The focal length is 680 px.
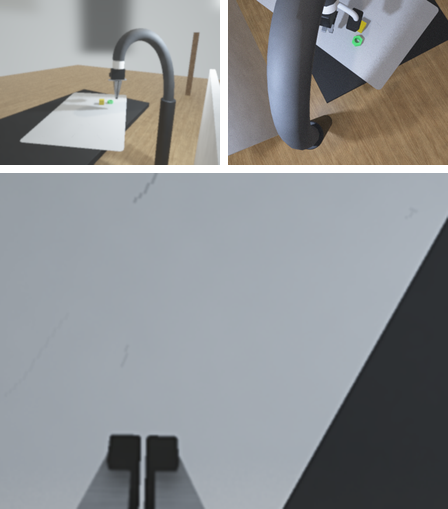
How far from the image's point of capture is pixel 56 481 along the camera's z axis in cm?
19.0

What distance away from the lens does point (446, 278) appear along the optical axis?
176 millimetres

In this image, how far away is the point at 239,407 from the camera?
7.29 inches

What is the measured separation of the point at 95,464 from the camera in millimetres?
189

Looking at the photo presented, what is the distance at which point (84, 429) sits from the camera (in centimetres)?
18.5
